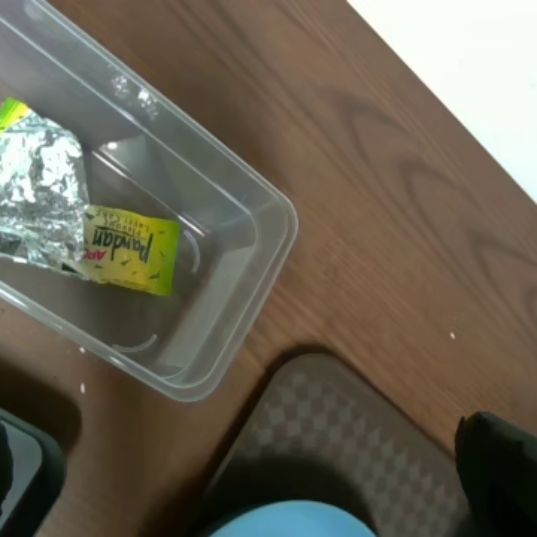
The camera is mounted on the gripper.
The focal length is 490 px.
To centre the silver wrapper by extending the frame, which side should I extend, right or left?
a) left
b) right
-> a) left
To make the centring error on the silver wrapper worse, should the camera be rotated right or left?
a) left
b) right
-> b) right
